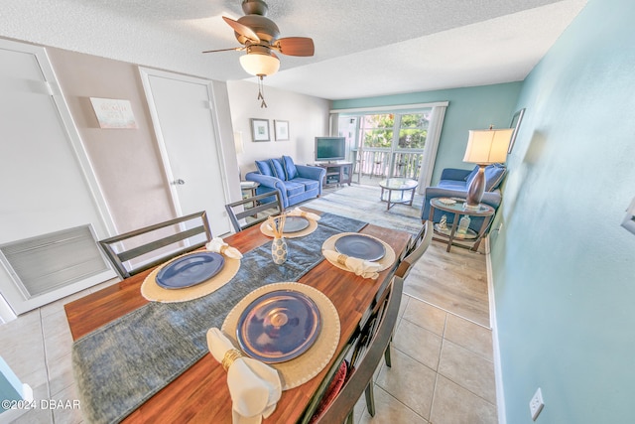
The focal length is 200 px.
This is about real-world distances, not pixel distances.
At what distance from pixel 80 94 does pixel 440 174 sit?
5.76 meters

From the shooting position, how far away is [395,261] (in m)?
1.11

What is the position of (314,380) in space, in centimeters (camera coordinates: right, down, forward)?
(-1, 47, 58)

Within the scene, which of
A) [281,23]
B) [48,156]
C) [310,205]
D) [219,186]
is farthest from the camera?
[310,205]

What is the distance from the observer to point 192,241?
2742 millimetres

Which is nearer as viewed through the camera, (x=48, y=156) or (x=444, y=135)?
(x=48, y=156)

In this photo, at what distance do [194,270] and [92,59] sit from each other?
213 centimetres

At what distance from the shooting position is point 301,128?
5.23m

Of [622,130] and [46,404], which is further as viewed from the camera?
[46,404]

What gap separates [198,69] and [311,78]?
2.09m

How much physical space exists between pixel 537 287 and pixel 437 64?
3.03 meters

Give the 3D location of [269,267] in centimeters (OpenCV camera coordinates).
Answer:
(-25, 29, 106)

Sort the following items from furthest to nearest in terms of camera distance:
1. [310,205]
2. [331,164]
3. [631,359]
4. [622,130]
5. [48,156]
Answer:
[331,164] → [310,205] → [48,156] → [622,130] → [631,359]

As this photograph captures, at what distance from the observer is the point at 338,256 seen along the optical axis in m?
1.09

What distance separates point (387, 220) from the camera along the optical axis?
3.46 m

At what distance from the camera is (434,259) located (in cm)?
244

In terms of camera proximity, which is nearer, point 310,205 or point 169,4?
point 169,4

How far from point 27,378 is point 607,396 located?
106 inches

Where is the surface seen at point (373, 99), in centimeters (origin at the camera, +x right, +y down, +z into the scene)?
(144, -288, 526)

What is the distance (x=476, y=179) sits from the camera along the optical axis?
94.3 inches

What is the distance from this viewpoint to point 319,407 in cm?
75

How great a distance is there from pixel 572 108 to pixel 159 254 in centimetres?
382

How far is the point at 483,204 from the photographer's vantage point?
2.65 metres
